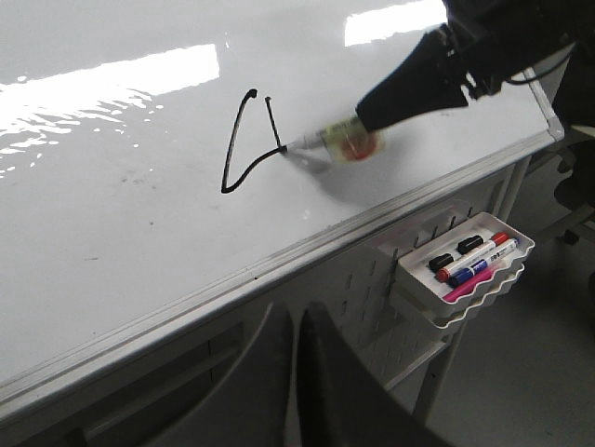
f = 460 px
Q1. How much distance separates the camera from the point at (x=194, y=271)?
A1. 31.1 centimeters

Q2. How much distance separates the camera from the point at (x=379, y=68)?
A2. 45.3 centimeters

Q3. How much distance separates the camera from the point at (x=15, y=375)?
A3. 25.1 centimeters

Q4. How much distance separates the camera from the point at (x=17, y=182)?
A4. 27.6 centimeters

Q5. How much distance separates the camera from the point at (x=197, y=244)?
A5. 31.7 centimeters

